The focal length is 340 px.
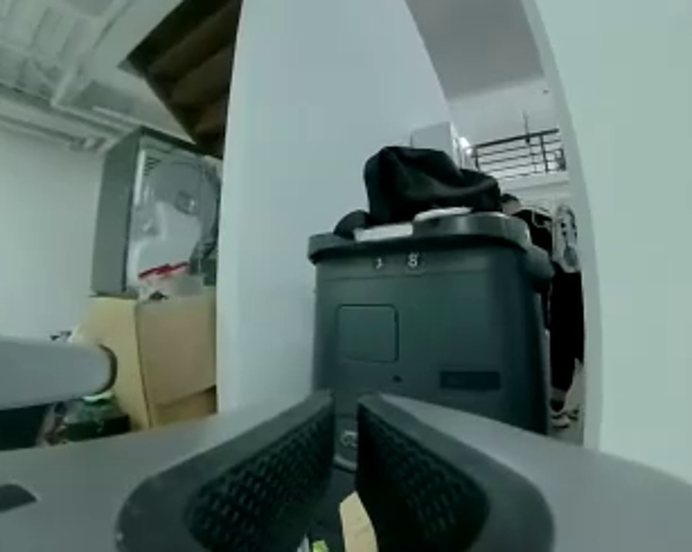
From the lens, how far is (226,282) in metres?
0.89

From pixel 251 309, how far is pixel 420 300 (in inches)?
17.88

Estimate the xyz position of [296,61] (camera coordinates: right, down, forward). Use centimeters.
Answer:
(-18.2, -76.7, 106.7)

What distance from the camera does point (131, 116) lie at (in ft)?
7.58

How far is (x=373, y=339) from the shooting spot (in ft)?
2.42

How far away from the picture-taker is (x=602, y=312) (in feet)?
0.87

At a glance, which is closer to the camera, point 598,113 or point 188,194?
point 598,113

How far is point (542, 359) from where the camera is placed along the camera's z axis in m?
0.66

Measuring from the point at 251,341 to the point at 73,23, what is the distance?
239.7cm

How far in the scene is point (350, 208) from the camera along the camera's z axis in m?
1.32

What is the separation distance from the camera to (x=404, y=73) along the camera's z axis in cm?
202.8

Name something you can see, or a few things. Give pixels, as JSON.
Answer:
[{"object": "cream toothbrush", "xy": [359, 544]}]

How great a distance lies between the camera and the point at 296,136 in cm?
106.1

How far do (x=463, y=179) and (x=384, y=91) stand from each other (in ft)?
3.67

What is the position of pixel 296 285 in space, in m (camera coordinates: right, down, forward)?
(-0.152, 0.029, 1.045)

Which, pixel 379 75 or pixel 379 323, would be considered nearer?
pixel 379 323

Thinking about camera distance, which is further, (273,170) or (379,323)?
(273,170)

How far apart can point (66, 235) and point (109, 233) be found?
5.332ft
